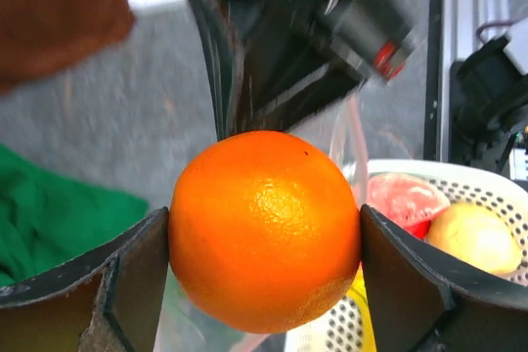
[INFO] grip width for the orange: 65 mm
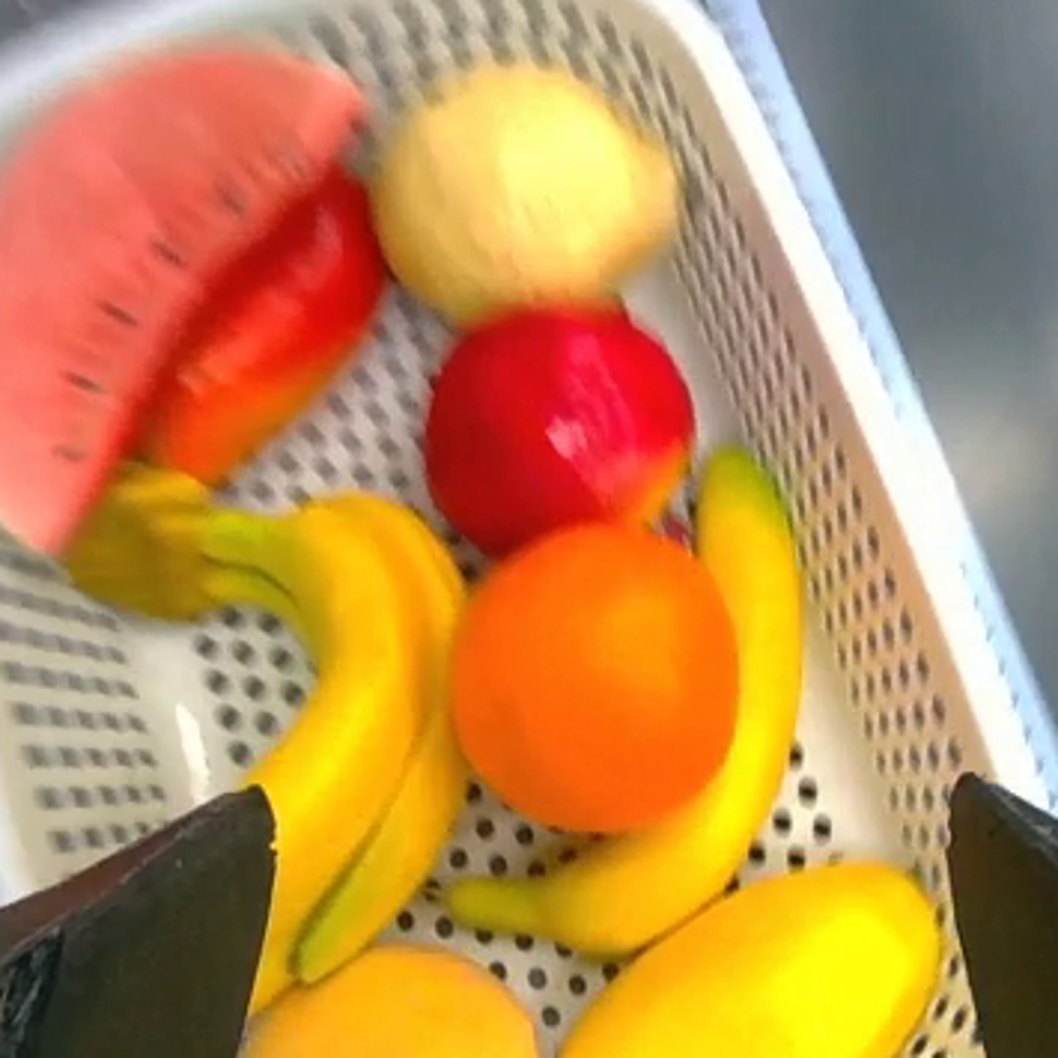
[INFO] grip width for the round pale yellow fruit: 75 mm
